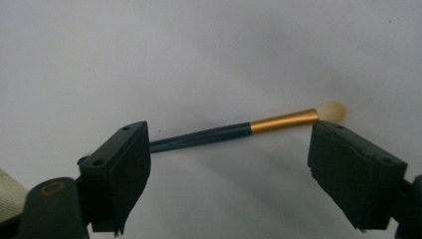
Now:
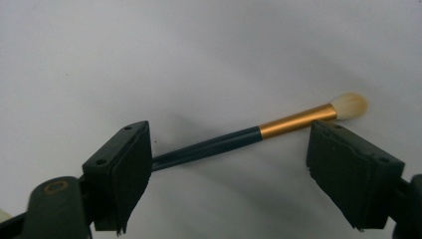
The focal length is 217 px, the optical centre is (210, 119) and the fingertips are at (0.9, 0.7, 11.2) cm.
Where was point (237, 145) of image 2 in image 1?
[230, 136]
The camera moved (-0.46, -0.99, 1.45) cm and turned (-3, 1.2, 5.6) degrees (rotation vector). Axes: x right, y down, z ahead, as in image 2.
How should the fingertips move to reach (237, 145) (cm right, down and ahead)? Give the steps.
In image 1: (230, 136)
Lens distortion: small
Without the rotation = (230, 136) rotated by (3, -1.2, -5.6) degrees = (226, 123)
Parallax in y = 123 - 145 = -22 px
Pixels from centre = 123 - 119 = 4 px
Depth = (focal length * move down - pixels from centre * move ahead) / parallax = (217 * (-0.99) - 4 * 1.45) / (-22) = (-214.83 - 5.8) / (-22) = -220.63 / (-22) = 10.0 cm
Right of the camera = (x - centre x) * depth / focal length = (237 - 210) * 10.0 / 217 = 1.2 cm
Down from the camera = (y - centre y) * depth / focal length = (145 - 119) * 10.0 / 217 = 1.2 cm
From the fingertips = (right, down, depth) - fingertips = (1.2, 1.2, 10.0) - (0.9, 0.7, 11.2) = (0.3, 0.5, -1.2) cm
Would the fingertips close on that exact spot? yes
